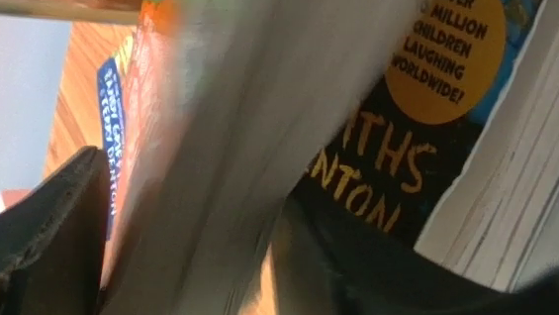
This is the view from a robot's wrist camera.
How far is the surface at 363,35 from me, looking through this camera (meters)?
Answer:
about 0.12 meters
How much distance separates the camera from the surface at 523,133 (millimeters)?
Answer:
about 150 millimeters
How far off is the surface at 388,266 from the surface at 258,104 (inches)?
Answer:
about 2 inches
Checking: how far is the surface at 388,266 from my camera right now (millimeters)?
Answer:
about 84 millimeters
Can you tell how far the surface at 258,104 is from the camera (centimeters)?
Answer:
about 12 centimeters
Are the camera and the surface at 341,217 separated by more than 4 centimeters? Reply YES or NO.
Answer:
YES
